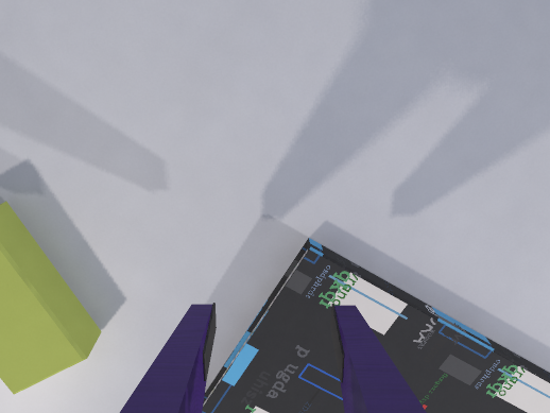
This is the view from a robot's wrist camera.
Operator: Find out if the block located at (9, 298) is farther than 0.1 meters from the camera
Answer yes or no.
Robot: yes
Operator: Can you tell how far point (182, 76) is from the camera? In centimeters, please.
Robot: 19.2 centimeters
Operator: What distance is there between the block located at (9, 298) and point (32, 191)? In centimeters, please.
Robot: 4.3 centimeters
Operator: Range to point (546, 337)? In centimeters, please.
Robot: 23.3 centimeters
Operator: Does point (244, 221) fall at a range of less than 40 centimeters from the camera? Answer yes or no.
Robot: yes
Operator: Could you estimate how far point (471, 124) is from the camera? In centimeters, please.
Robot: 20.1 centimeters
